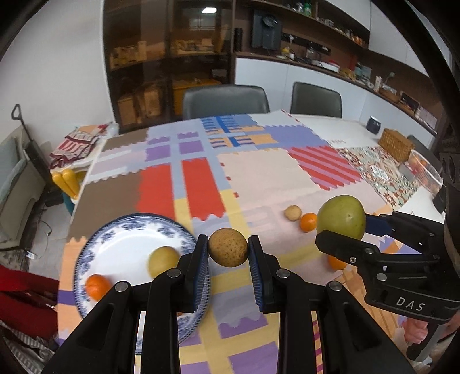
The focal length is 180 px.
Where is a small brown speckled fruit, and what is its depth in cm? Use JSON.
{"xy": [228, 246], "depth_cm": 10.8}
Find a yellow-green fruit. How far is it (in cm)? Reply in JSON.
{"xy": [164, 260], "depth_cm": 18.8}
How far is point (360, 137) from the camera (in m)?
0.626
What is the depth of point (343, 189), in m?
0.356
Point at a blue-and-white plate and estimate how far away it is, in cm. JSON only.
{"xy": [126, 230], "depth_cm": 25.3}
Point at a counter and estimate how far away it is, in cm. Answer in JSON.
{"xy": [331, 127], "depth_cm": 64.5}
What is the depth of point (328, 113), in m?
0.842
